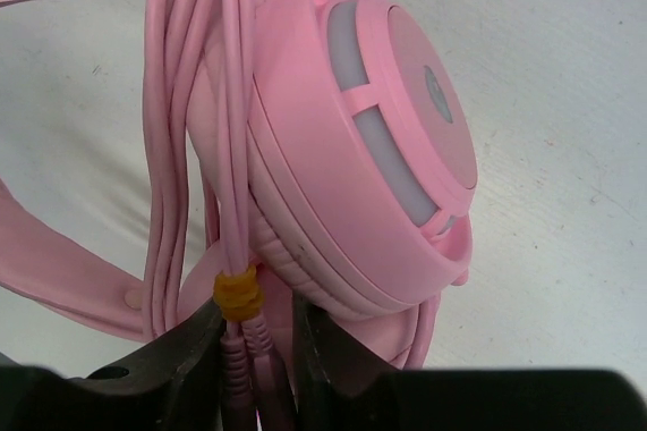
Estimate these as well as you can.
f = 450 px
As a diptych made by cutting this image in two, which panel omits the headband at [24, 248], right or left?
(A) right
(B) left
A
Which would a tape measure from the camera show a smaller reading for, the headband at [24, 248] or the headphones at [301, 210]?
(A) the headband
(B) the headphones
B
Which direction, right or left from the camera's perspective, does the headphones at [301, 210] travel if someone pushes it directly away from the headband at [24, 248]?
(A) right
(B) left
A
